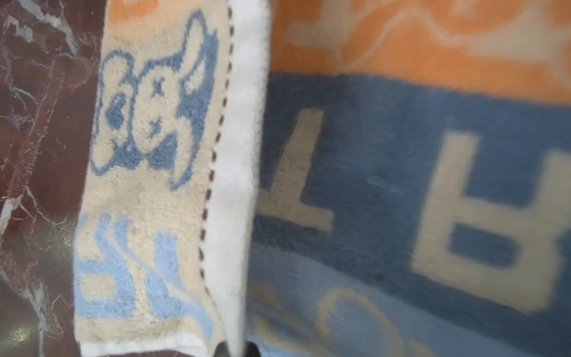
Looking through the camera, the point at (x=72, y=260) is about 16 cm away.
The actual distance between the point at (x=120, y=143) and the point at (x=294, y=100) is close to 8 cm.
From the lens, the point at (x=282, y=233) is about 12 cm away.
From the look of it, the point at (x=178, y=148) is 12 cm from the camera.
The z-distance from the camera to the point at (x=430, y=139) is 11 cm.
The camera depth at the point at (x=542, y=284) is 10 cm.
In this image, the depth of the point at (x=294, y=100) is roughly 12 cm.
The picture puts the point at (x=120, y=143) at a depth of 14 cm.
